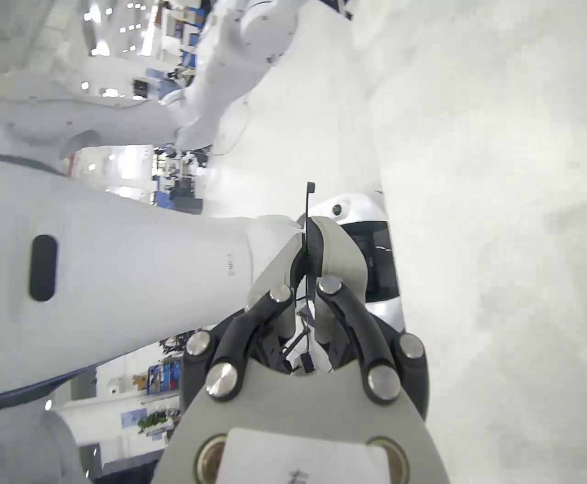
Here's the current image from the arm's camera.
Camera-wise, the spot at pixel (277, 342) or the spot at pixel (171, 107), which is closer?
spot at pixel (277, 342)

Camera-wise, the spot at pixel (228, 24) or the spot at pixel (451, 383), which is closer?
spot at pixel (451, 383)

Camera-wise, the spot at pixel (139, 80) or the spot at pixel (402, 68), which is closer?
spot at pixel (402, 68)

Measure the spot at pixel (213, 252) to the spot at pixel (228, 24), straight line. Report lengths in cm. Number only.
34

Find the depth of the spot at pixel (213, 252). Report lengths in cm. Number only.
36

